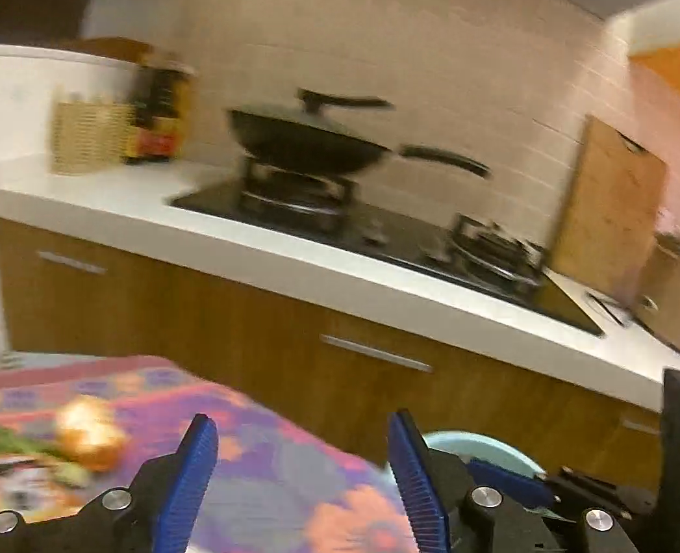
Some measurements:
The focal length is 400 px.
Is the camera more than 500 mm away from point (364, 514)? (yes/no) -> no
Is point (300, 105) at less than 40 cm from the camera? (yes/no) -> no
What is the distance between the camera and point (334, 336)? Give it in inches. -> 20.3 in
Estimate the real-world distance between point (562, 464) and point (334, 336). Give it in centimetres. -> 45.8 cm
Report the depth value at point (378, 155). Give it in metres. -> 0.694 m
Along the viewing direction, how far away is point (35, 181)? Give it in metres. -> 0.553 m
